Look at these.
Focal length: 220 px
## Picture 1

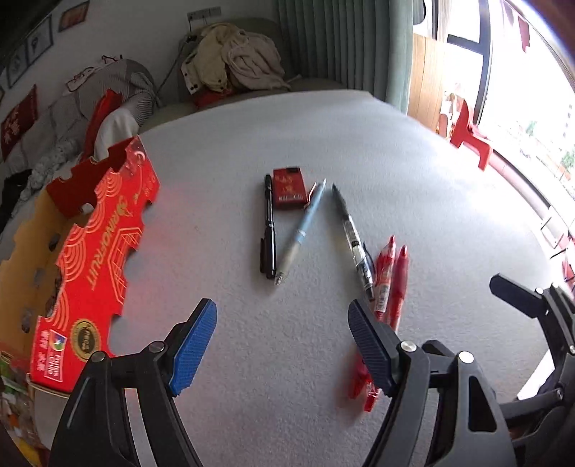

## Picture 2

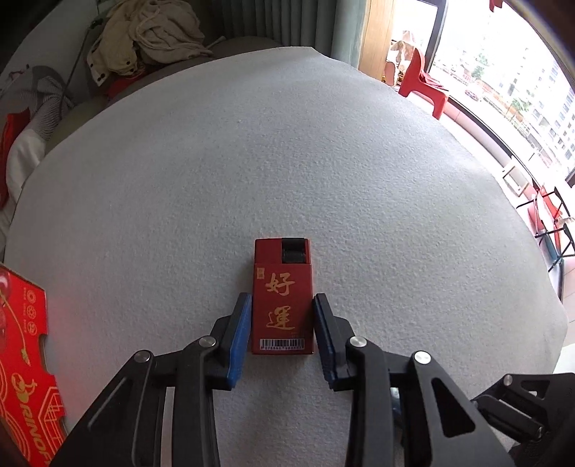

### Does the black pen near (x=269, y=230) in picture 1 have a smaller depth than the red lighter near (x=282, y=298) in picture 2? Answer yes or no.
no

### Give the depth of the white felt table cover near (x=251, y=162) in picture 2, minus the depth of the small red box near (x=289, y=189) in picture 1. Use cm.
-5

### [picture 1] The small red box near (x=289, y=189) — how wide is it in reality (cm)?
3

